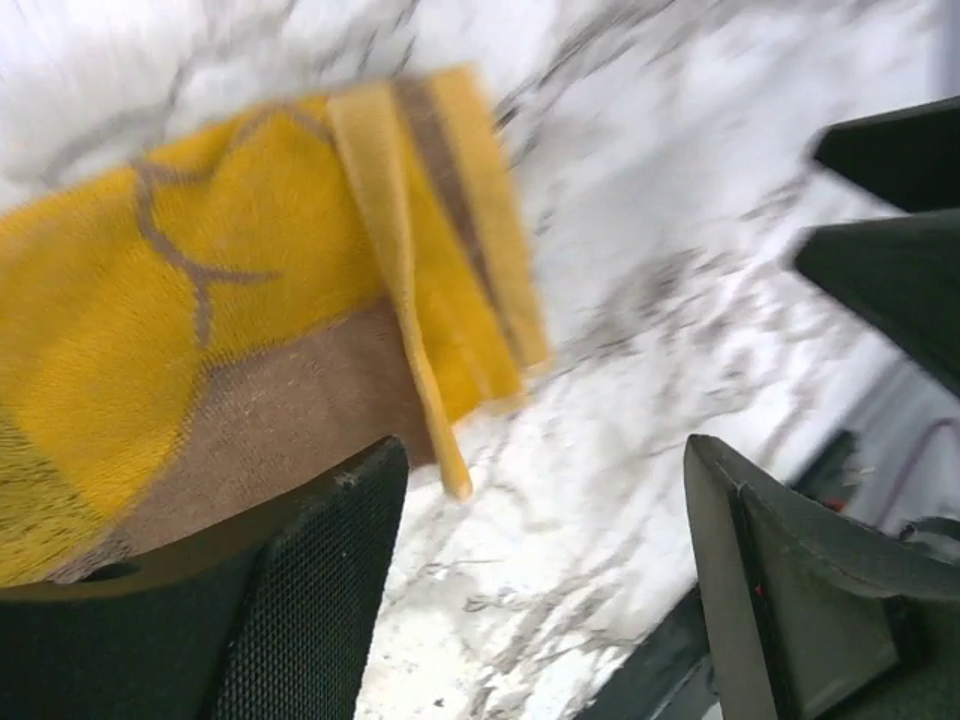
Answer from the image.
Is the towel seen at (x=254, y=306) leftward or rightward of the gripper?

left

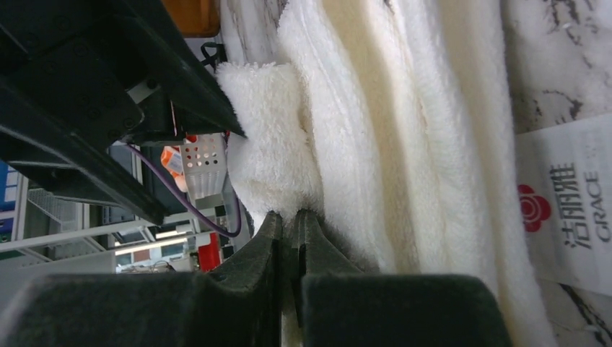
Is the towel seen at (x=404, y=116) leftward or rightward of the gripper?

right

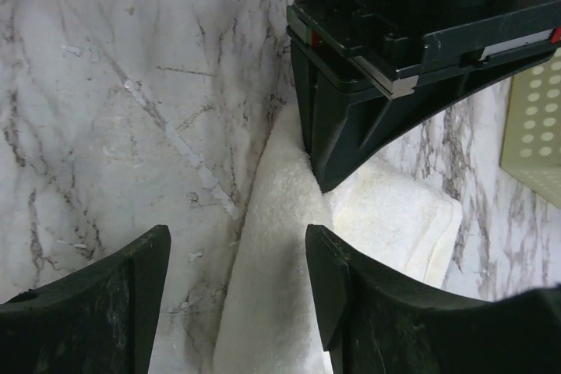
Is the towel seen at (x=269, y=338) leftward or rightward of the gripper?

right

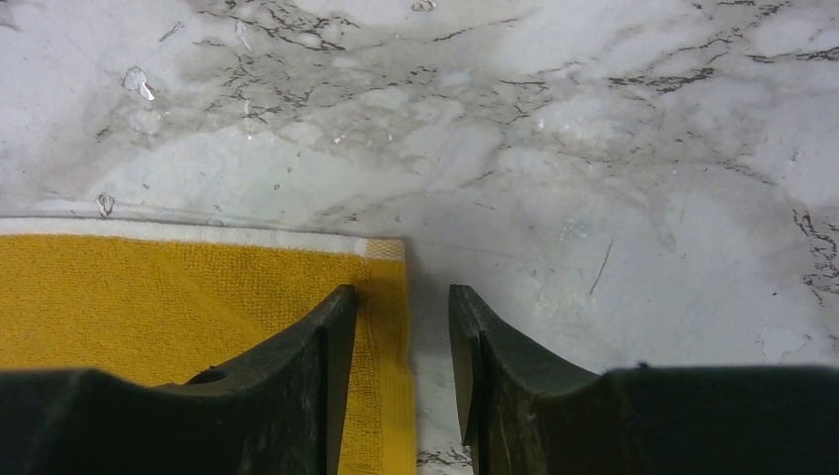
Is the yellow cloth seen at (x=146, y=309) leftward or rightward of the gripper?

left

